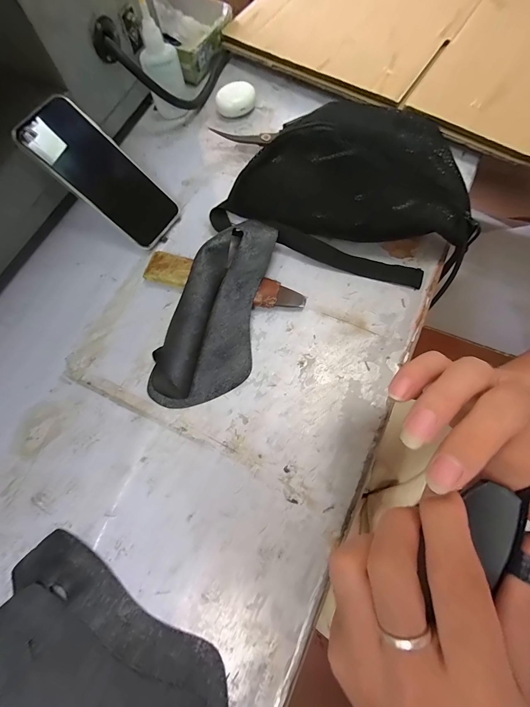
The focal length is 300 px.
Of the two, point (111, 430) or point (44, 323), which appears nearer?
point (111, 430)

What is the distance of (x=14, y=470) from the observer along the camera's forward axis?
0.307 metres

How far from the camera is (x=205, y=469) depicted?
0.306 metres

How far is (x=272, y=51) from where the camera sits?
0.435m

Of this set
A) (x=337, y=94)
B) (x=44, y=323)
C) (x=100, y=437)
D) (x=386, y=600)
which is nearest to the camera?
(x=386, y=600)

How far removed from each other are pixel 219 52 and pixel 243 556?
67.7 cm

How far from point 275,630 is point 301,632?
0.075ft

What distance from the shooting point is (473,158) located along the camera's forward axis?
0.403 meters

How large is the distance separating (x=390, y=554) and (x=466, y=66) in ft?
2.029

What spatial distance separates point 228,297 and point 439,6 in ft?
1.883

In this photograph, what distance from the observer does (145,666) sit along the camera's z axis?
257 millimetres

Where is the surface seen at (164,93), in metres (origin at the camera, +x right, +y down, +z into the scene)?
(-0.132, -0.342, 0.400)

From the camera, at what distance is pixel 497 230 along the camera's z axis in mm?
701

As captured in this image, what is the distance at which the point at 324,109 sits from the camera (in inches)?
12.06

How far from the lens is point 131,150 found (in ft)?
1.438

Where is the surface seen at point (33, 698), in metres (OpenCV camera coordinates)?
(-0.194, 0.288, 0.255)

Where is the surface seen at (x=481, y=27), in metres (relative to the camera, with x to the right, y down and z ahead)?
(0.308, -0.462, 0.432)

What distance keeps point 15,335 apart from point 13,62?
0.284 meters

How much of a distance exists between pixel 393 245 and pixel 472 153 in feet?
0.586

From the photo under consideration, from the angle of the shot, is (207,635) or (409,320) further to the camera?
(409,320)

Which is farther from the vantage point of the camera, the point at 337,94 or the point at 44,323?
the point at 337,94

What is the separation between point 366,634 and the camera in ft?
0.469

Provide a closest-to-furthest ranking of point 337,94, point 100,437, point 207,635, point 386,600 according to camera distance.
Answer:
point 386,600 → point 207,635 → point 100,437 → point 337,94
